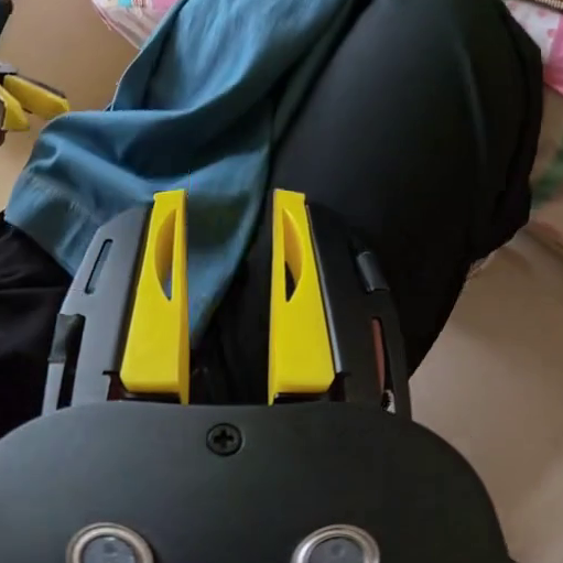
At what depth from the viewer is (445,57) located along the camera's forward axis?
158mm

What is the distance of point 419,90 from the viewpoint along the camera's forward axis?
0.553 feet

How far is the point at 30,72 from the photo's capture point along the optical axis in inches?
40.05

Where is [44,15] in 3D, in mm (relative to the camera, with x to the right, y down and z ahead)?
(-1198, -1315, 852)

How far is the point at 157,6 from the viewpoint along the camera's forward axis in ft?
1.595

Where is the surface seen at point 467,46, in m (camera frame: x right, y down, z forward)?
(0.138, -0.144, 0.152)

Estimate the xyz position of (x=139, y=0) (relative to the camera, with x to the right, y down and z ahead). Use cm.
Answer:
(-34.5, -71.0, 50.8)

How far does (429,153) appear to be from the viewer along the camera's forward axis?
0.175 meters

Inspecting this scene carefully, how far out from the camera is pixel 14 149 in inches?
45.87

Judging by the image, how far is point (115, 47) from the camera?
1256mm

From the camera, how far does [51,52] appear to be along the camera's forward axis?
102.4cm

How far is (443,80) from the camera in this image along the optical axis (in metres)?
0.162
